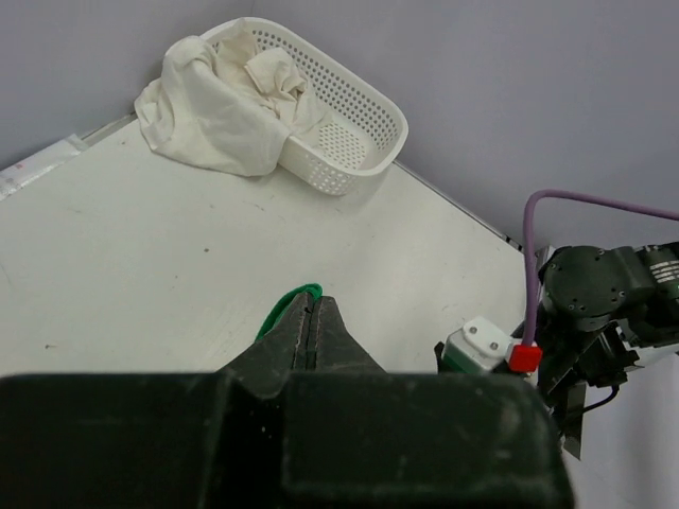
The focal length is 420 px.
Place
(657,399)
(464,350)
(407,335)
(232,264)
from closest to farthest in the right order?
(464,350)
(232,264)
(407,335)
(657,399)

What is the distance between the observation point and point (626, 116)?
0.637m

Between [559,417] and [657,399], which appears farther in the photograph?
[657,399]

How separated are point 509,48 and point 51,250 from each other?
705mm

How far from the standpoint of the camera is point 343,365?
8.4 centimetres

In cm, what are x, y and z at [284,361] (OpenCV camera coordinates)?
(-1.0, 2.2, 8.8)

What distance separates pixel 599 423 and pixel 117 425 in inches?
32.12

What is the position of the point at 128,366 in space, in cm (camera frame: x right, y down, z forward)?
(-22.0, 11.7, 44.8)

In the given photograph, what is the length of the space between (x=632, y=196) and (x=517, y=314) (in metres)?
0.285

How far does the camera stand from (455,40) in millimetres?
673

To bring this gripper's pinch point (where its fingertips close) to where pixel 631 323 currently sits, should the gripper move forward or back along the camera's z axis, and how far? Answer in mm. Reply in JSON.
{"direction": "forward", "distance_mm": 191}

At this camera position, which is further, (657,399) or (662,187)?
(657,399)

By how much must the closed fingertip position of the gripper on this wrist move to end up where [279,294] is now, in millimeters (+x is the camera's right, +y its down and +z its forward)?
(-65, 31, 414)

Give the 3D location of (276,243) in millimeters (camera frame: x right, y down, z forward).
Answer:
(-80, -22, 605)

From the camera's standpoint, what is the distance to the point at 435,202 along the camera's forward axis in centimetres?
79.0

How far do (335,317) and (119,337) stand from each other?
41.9cm

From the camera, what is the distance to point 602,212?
758 mm

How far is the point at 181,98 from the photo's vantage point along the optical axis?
0.621 metres

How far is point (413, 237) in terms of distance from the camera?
2.359 ft

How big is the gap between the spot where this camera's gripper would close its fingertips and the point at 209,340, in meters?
0.382

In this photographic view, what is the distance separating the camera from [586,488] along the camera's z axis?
59.2 centimetres

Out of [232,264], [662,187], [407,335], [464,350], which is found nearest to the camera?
[464,350]

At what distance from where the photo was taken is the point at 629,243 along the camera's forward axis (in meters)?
0.775

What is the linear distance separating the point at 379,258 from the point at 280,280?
0.569 ft

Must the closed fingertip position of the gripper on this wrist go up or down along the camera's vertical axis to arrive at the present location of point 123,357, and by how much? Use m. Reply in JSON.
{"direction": "down", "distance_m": 0.092}

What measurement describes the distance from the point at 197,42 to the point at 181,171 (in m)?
0.187

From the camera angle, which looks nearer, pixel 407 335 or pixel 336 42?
pixel 407 335
